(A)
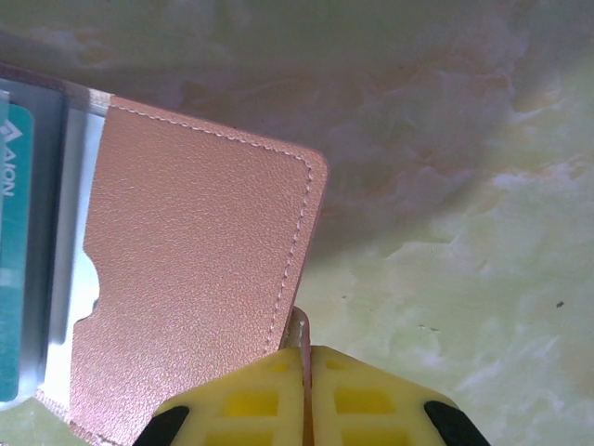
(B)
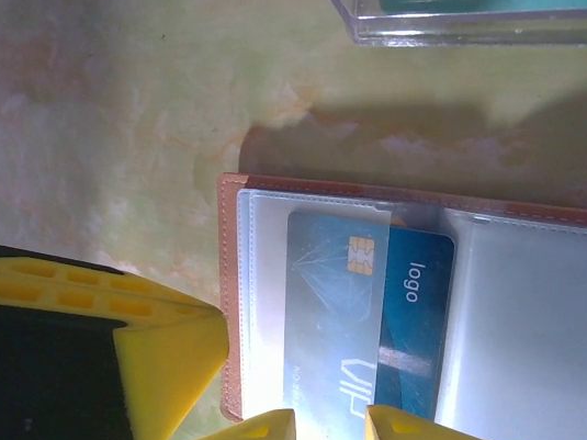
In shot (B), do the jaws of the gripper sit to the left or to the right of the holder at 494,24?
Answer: left
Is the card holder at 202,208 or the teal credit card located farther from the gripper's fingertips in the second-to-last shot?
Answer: teal credit card
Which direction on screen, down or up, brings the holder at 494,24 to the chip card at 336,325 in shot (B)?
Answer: down
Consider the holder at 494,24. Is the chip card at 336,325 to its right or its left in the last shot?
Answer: left
